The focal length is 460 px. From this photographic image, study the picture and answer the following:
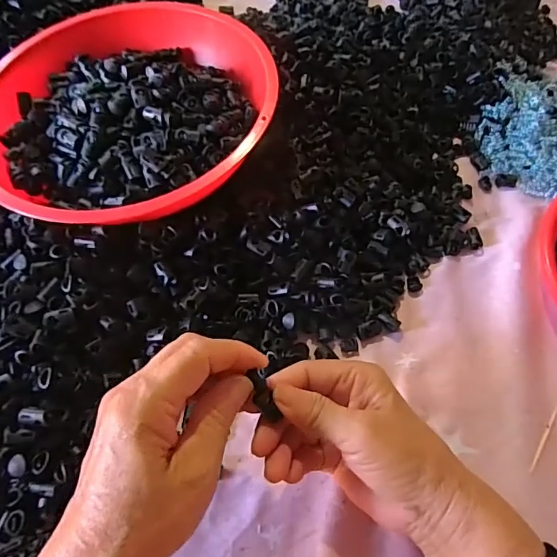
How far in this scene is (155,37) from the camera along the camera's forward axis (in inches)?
18.55

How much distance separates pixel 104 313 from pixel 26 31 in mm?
313

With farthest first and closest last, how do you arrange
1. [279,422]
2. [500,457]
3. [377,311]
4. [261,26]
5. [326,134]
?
1. [261,26]
2. [326,134]
3. [377,311]
4. [500,457]
5. [279,422]

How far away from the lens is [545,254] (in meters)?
0.382

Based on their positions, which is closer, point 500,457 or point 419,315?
point 500,457

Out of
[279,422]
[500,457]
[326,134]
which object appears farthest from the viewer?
[326,134]

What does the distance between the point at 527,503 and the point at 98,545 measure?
265 mm

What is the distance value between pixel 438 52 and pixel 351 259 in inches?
11.41

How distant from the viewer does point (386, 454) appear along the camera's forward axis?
24.8 cm

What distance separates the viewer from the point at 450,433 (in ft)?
1.076

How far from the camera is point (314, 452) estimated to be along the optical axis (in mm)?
296

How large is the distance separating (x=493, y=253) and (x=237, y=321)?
240mm

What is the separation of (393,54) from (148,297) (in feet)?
1.227

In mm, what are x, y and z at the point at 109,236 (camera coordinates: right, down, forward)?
(-125, -32, 364)

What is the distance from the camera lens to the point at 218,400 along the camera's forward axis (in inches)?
10.12

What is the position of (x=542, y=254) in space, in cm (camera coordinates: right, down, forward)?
(23.1, -2.1, 38.4)

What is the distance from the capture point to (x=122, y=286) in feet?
1.177

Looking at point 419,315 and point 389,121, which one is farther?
point 389,121

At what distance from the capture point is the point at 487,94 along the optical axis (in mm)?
481

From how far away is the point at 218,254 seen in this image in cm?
37.8

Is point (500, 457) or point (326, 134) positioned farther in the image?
point (326, 134)

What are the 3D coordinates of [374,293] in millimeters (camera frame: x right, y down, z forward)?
(81, 13, 381)

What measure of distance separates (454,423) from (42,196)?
37.6 cm
